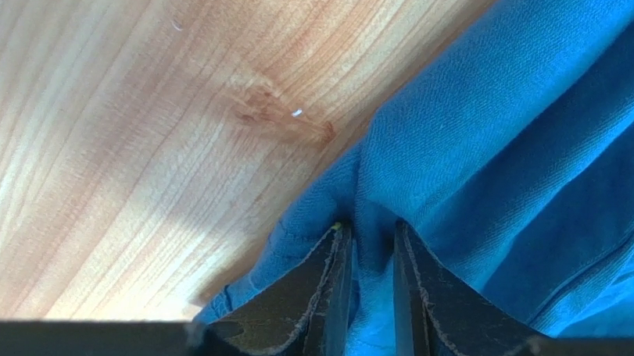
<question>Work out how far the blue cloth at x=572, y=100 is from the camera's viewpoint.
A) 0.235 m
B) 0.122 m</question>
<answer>B) 0.122 m</answer>
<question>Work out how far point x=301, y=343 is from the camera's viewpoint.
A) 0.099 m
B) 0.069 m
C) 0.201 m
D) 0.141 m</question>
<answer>B) 0.069 m</answer>
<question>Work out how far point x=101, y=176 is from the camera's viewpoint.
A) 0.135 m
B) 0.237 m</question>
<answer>A) 0.135 m</answer>
